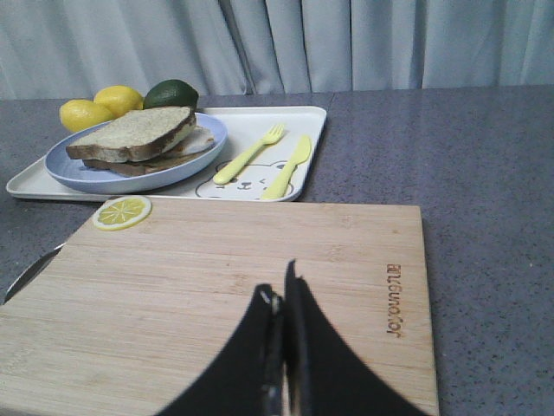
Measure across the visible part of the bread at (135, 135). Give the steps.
Actual size: about 15.1 cm
Edges: (72, 143), (193, 129)
Size in pixels = sqrt((193 - 72)^2 + (143 - 129)^2) = 122 px
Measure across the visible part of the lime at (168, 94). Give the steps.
Actual size: about 7.5 cm
Edges: (147, 94), (197, 94)
Size in pixels = 197 - 147 = 50 px
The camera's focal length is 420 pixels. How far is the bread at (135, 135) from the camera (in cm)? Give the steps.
Distance from the camera = focal length * actual size / size in pixels = 420 * 15.1 / 122 = 52.0 cm
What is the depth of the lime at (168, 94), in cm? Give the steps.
Distance from the camera = focal length * actual size / size in pixels = 420 * 7.5 / 50 = 63.0 cm
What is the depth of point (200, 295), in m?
0.331
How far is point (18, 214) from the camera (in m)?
0.489
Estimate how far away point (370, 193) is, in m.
0.452
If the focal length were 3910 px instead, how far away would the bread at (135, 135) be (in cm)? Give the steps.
Distance from the camera = focal length * actual size / size in pixels = 3910 * 15.1 / 122 = 483.9 cm
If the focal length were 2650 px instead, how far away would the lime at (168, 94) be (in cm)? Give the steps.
Distance from the camera = focal length * actual size / size in pixels = 2650 * 7.5 / 50 = 397.5 cm
